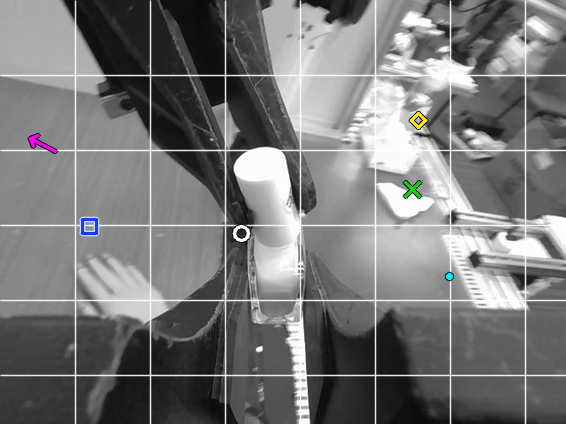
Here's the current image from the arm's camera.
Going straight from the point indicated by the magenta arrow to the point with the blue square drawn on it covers 23 centimetres.
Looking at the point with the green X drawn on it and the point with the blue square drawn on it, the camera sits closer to the point with the blue square drawn on it.
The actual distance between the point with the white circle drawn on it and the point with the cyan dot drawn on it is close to 65 centimetres.
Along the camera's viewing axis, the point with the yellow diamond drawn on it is 92 centimetres out.
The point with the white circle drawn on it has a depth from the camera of 11 centimetres.
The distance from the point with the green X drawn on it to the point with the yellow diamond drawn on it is 26 centimetres.
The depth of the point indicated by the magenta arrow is 60 centimetres.
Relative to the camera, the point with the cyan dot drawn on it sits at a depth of 66 centimetres.
